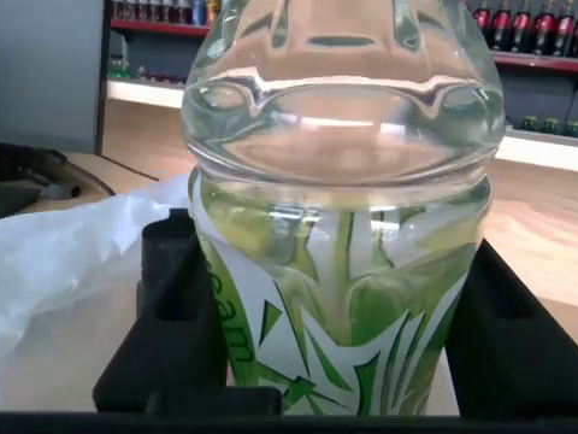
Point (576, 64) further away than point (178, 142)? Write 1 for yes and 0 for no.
1
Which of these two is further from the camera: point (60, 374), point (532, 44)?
point (532, 44)
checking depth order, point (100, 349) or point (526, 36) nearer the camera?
point (100, 349)
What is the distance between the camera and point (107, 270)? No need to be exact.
178 mm
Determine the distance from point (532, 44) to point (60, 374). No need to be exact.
1876 mm
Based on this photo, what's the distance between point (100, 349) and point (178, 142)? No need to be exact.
391 mm
